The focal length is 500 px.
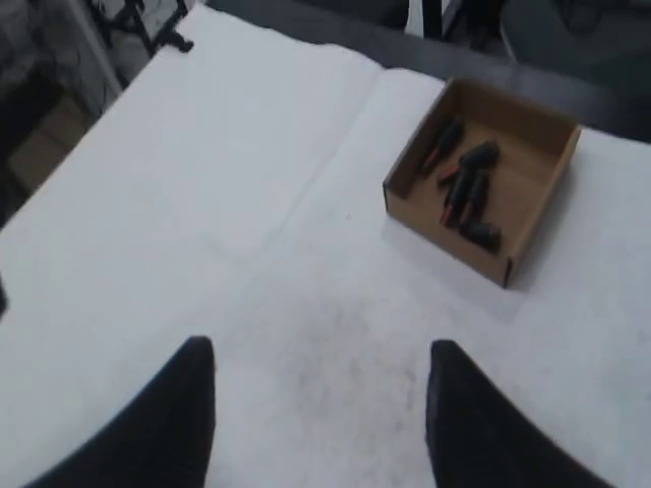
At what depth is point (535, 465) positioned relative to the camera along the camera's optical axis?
79 mm

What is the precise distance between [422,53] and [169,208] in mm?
353

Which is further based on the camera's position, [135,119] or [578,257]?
[135,119]

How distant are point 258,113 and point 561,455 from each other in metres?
0.58

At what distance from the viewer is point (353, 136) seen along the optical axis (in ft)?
1.87

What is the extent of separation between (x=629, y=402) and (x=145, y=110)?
62.2 cm

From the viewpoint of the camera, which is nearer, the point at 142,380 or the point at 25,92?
the point at 142,380

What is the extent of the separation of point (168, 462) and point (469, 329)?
0.36m

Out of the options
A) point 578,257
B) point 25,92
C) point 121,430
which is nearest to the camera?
point 121,430

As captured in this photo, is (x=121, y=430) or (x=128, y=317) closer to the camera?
(x=121, y=430)

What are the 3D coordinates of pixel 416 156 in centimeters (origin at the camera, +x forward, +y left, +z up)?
(50.5, -8.3, 6.5)

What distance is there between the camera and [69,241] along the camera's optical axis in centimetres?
57.9

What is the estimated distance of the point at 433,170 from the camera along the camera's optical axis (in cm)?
51.6

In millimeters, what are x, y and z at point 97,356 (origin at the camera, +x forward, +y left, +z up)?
(494, 229, -131)

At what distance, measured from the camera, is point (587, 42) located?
61.4 cm

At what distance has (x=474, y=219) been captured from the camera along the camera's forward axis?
0.47 meters

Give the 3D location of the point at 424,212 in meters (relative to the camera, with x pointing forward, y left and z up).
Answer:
(0.453, -0.082, 0.007)

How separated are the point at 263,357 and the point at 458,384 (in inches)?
14.59

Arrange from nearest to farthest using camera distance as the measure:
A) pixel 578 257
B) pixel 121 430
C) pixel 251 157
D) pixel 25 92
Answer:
pixel 121 430
pixel 578 257
pixel 251 157
pixel 25 92

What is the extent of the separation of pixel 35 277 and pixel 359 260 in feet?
1.20

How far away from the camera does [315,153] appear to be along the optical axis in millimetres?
569

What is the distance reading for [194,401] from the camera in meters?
0.10

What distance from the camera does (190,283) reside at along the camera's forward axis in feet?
1.68
